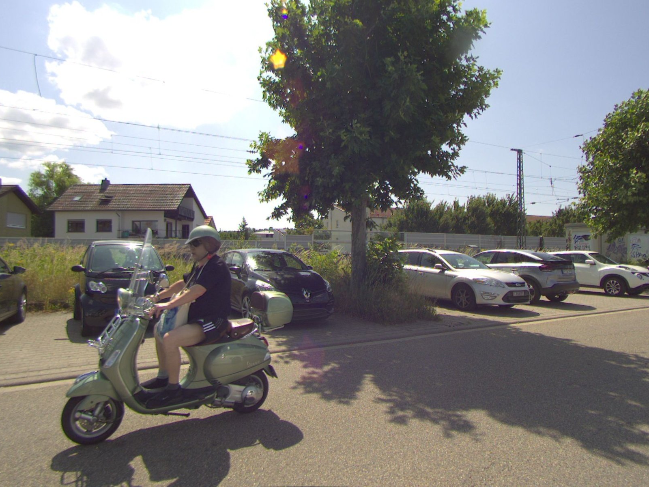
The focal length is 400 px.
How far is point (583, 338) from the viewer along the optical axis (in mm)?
6984

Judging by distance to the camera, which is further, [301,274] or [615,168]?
[615,168]

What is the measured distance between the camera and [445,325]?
7.66 meters

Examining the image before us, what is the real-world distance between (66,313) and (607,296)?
15444 mm

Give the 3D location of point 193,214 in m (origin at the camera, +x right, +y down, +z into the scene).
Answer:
(-16.53, -3.54, 49.85)

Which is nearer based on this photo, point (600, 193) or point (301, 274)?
point (301, 274)

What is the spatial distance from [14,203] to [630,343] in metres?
43.9

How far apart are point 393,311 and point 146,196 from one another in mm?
42106

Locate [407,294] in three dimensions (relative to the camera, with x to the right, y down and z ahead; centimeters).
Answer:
(179, 106, 877)

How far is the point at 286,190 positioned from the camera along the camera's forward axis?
11.2 m

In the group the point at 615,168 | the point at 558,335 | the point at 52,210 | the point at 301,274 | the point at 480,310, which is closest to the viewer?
the point at 301,274

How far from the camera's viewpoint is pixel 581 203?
19.0 meters

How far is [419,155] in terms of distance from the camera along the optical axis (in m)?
8.69

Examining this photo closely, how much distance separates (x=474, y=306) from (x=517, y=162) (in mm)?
40063

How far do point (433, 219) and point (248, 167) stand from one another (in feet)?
124

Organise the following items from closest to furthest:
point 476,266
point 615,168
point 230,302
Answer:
point 230,302, point 476,266, point 615,168

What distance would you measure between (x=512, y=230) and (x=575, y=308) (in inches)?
1704

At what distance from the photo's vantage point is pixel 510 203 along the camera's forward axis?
50.8 metres

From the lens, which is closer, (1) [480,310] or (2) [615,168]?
(1) [480,310]

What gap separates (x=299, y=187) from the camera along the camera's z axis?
10.9m

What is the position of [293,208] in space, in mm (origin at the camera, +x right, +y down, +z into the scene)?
(-862, -941, 11221)

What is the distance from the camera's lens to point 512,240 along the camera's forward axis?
46651 millimetres

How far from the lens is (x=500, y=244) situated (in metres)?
45.6
